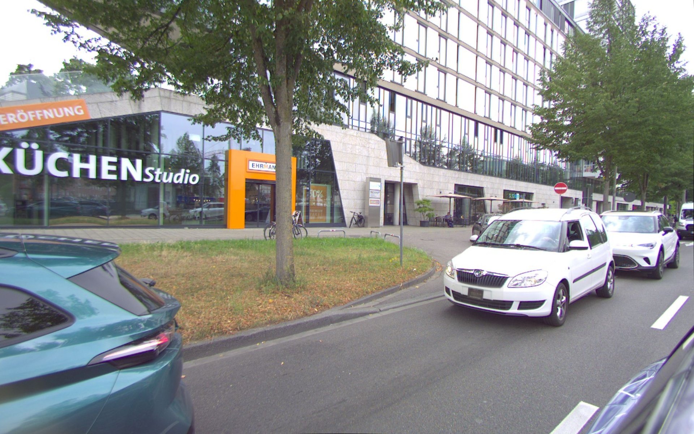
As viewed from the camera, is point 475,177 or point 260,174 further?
point 475,177

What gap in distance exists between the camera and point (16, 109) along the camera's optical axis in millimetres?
13694

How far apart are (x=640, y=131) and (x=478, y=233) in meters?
15.6

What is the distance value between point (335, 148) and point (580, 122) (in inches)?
557

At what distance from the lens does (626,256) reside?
28.1 feet

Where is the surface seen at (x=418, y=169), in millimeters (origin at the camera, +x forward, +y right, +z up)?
(29284, 6238, 3426)

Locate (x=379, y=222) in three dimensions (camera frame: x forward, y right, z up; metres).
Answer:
(25.42, 2.65, -0.67)

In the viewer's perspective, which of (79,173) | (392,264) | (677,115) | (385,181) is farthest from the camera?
(385,181)

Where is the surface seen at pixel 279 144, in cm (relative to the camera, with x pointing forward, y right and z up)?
(611, -107, 113)

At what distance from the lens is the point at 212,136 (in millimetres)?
8945

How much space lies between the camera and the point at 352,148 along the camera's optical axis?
80.5 ft

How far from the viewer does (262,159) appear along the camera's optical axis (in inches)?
776

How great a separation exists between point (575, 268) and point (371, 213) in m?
19.7

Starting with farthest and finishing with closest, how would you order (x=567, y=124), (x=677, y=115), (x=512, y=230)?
(x=567, y=124) → (x=677, y=115) → (x=512, y=230)

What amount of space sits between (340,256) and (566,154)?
61.5 ft

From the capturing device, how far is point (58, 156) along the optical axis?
14.4 meters

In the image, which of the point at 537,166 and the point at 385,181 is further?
the point at 537,166

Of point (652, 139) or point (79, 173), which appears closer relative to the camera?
point (79, 173)

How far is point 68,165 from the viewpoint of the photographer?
14.7 meters

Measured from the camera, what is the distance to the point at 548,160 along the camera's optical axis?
47372 mm

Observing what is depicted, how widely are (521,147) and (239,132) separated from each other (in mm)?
41078

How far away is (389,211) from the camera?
98.0ft

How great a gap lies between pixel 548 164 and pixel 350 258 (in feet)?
155
